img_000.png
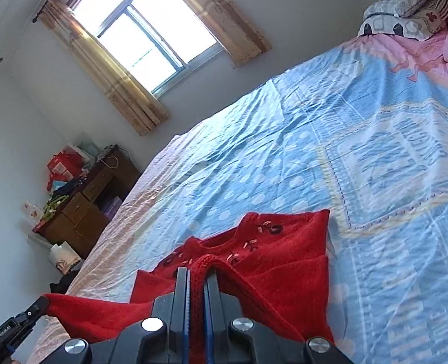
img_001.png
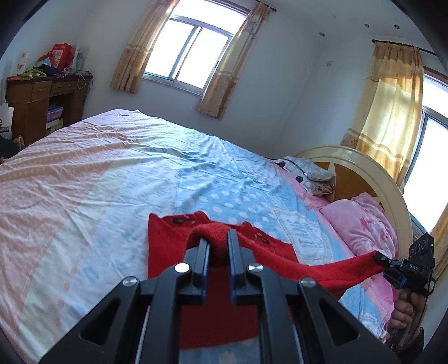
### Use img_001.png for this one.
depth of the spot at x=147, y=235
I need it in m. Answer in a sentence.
Seen from the camera, the spot at x=147, y=235 lies at a depth of 0.32 metres.

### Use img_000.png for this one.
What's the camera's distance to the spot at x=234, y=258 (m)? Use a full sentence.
The distance between the camera and the spot at x=234, y=258 comes out to 0.41 metres.

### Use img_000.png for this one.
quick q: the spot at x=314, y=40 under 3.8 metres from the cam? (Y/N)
Y

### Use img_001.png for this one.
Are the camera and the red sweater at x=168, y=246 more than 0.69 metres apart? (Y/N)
N

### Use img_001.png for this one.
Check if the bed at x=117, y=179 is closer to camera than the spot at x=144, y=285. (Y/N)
N

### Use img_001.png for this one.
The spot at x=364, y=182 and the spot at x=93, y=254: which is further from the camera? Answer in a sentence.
Between the spot at x=364, y=182 and the spot at x=93, y=254, the greater distance from the camera belongs to the spot at x=364, y=182.

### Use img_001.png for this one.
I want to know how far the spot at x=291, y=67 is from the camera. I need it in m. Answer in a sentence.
The range from the camera to the spot at x=291, y=67 is 1.80 metres.

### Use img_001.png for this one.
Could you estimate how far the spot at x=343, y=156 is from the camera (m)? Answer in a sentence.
Seen from the camera, the spot at x=343, y=156 lies at a depth of 1.23 metres.

